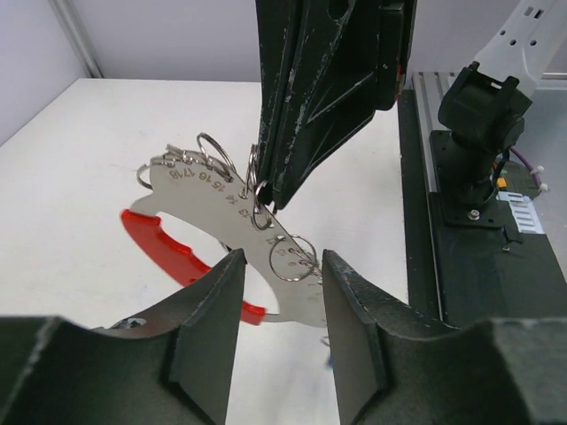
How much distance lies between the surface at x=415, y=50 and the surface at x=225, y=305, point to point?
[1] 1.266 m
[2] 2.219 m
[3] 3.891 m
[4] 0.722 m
[4] 0.722 m
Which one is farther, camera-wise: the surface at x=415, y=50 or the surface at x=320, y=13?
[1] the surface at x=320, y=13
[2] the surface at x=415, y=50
[2] the surface at x=415, y=50
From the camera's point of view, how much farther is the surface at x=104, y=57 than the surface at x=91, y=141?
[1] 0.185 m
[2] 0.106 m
[1] 0.185 m
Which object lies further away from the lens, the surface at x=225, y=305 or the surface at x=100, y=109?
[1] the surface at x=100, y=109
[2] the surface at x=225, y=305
[1] the surface at x=100, y=109
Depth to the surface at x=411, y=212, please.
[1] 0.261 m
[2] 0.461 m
[2] 0.461 m
